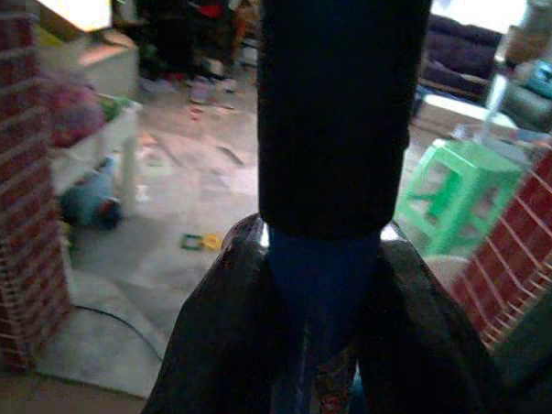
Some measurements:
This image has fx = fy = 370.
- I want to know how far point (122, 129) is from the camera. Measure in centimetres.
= 109.6
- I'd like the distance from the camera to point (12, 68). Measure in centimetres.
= 56.8
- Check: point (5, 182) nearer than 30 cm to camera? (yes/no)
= no
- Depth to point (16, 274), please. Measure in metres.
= 0.692
